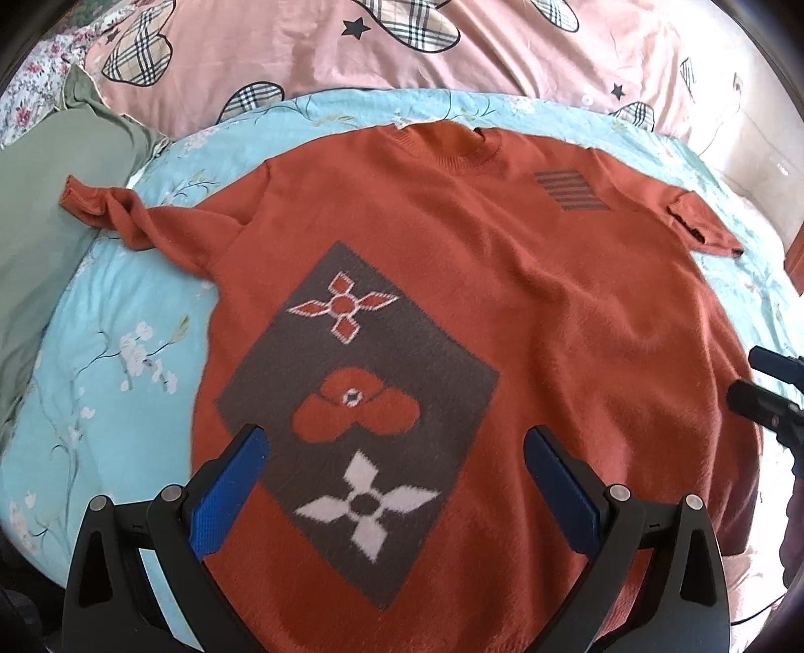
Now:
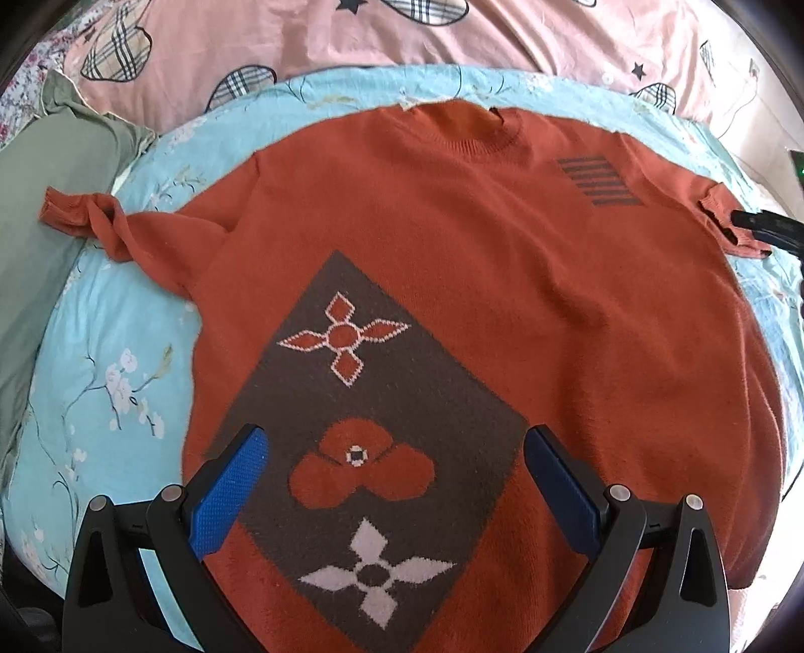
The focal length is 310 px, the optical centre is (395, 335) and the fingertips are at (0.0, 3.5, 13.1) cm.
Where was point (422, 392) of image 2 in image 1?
[408, 347]
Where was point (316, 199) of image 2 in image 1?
[321, 200]
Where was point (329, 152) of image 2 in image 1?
[332, 163]
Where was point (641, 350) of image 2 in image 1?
[604, 322]
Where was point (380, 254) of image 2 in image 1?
[375, 244]
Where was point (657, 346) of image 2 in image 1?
[619, 319]
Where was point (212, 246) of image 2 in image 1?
[228, 235]
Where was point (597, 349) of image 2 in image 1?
[562, 320]
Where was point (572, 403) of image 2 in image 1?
[539, 359]
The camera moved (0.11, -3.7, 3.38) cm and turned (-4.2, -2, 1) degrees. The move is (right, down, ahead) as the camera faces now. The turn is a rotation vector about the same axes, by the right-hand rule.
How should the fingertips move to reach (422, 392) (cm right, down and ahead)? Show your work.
Match in image 1: (408, 347)
Lens distortion: small
With the camera's turn undone = (408, 347) rotated by (4.2, 2, -1) degrees = (419, 324)
Shift in y = 324 - 392 = -68 px
Pixels from centre = 324 - 335 = -11 px
Depth = (focal length * move down - pixels from centre * move ahead) / shift = (310 * (-3.7) - (-11) * 3.38) / (-68) = (-1147 - (-37.18)) / (-68) = -1109.82 / (-68) = 16.3 cm
Right of the camera = (x - centre x) * depth / focal length = (422 - 395) * 16.3 / 310 = 1.4 cm
Down from the camera = (y - centre y) * depth / focal length = (392 - 335) * 16.3 / 310 = 3.0 cm
From the fingertips = (right, down, depth) - fingertips = (1.4, 3.0, 16.3) - (0.0, 3.5, 13.1) = (1.4, -0.5, 3.2) cm
Between the fingers? no
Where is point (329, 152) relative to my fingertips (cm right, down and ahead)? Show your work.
Match in image 1: (332, 163)
Lens distortion: significant, but it mostly cancels in the depth
With the camera's turn undone = (332, 163) rotated by (4.2, 2, -1) degrees = (337, 134)
Shift in y = 134 - 152 = -18 px
Pixels from centre = 134 - 335 = -201 px
Depth = (focal length * move down - pixels from centre * move ahead) / shift = (310 * (-3.7) - (-201) * 3.38) / (-18) = (-1147 - (-679.38)) / (-18) = -467.62 / (-18) = 26.0 cm
Right of the camera ≈ -6.5 cm
Down from the camera ≈ -17.9 cm
From the fingertips = (right, down, depth) - fingertips = (-6.5, -17.9, 26.0) - (0.0, 3.5, 13.1) = (-6.5, -21.4, 12.9) cm
Between the fingers? no
